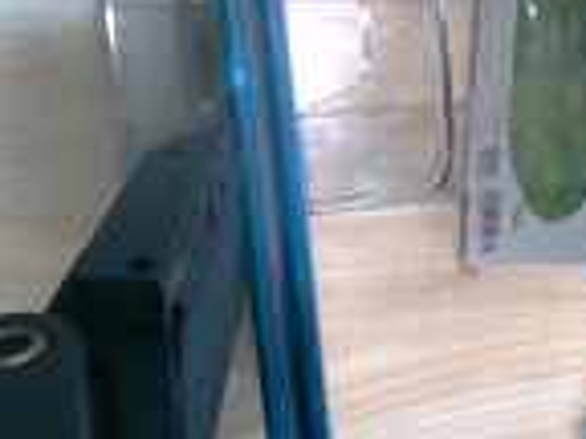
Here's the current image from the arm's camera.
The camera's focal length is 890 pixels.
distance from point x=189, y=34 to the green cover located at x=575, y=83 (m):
0.168
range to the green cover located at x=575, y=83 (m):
0.366
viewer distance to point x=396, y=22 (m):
0.429
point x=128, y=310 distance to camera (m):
0.074
